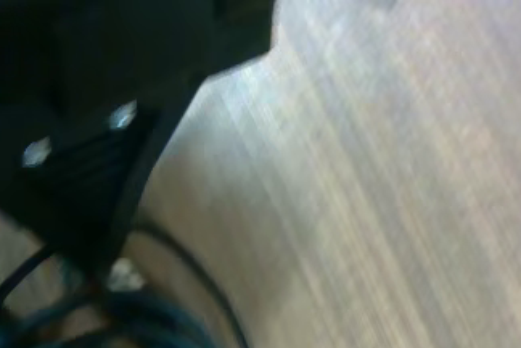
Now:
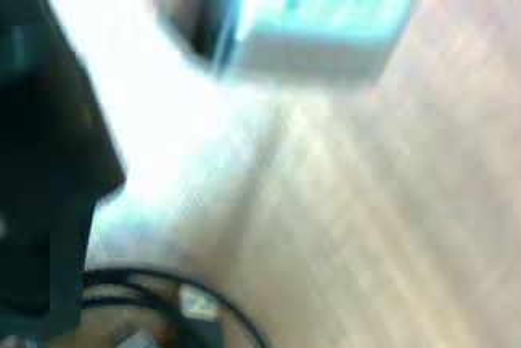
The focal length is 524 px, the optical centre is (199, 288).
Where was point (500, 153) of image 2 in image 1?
[495, 238]
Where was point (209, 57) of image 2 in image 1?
moved
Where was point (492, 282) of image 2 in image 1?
out of view
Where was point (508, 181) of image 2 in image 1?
[500, 264]
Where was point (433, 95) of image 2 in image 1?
[442, 175]
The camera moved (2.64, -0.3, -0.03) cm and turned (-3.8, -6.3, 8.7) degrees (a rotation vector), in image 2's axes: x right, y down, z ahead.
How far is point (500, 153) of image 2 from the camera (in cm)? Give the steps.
Same point in image 1: (495, 238)
Lens distortion: small
With the camera's turn undone = (495, 238) rotated by (3.8, 6.3, -8.7) degrees = (565, 145)
Disparity in x = 565 − 500 = 65 px
Pixels from centre = 565 − 199 = 366 px
Depth = (focal length × move right − pixels from centre × move ahead) ÷ disparity = (524 × 2.64 − 366 × (-0.03)) ÷ 65 = (1383.36 − (-10.98)) ÷ 65 = 1394.34 ÷ 65 = 21.5 cm
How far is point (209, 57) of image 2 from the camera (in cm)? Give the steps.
Same point in image 1: it moved, so can't triangulate
Estimated depth ≈ 9.1 cm
